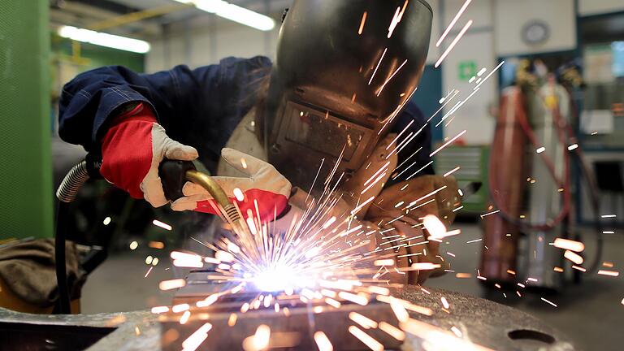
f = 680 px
The segment joining the red and white welding glove near <242, 189> and the blue coverall sleeve near <167, 97> has a length of 37 cm.
